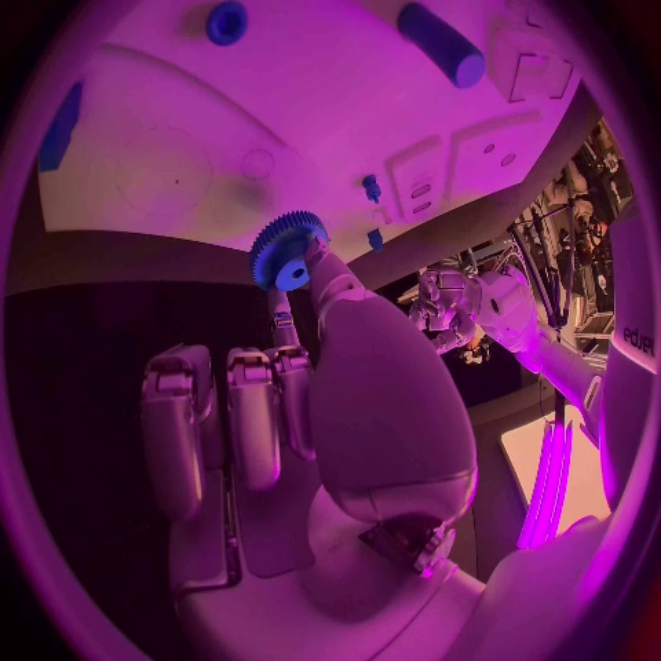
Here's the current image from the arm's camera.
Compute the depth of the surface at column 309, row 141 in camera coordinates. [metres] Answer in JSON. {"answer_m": 0.095}
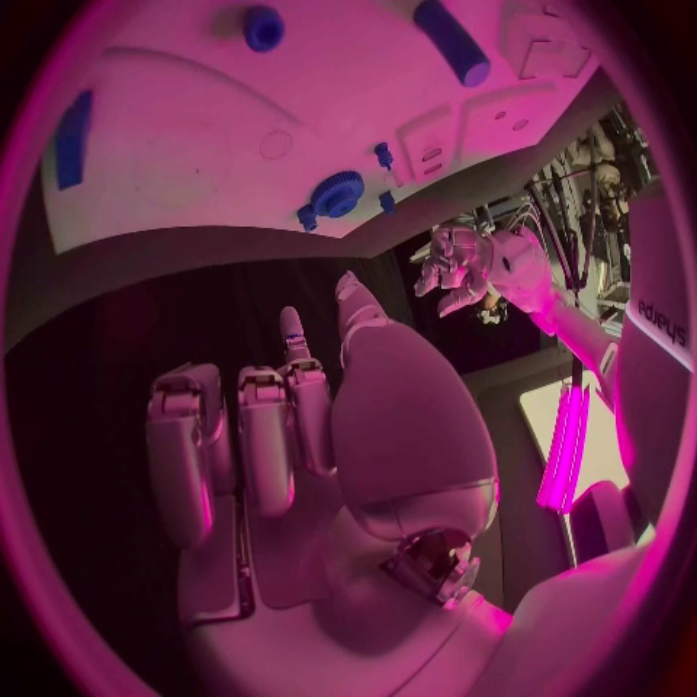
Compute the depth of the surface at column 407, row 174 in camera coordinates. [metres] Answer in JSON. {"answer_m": 0.211}
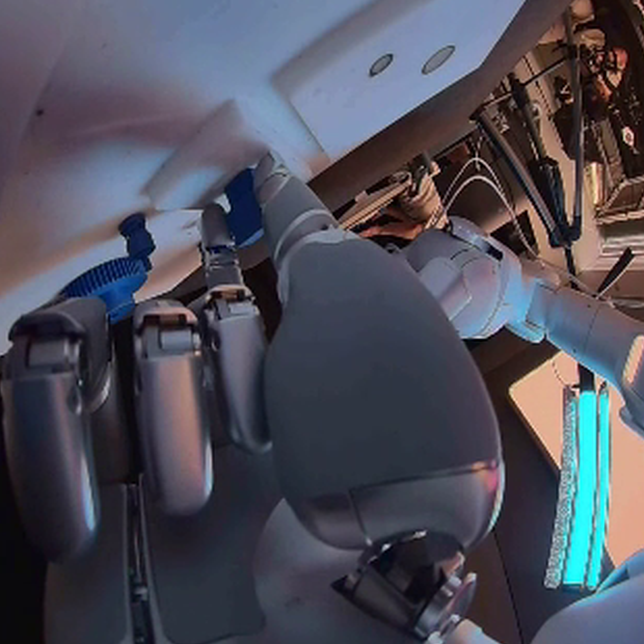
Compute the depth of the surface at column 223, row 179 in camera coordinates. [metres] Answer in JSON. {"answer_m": 0.118}
